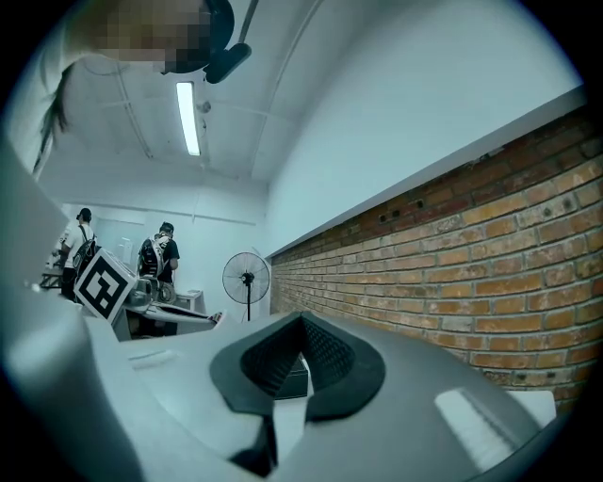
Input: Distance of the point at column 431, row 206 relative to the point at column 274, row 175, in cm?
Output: 282.6 centimetres
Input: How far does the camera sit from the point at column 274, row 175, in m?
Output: 2.773 metres
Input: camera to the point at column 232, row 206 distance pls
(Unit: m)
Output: 2.842 metres
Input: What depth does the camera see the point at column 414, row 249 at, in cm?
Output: 51.7 centimetres
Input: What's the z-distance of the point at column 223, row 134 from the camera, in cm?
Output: 195.8 centimetres
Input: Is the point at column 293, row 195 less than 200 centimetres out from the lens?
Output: yes
